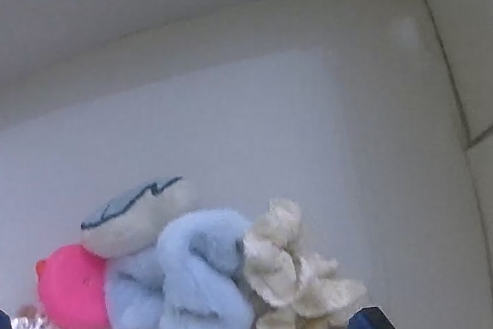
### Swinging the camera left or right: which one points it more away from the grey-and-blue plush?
right

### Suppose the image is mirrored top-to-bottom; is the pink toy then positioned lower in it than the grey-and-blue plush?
no

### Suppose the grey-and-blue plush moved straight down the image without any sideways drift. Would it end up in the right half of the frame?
no

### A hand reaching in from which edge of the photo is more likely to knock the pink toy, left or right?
left

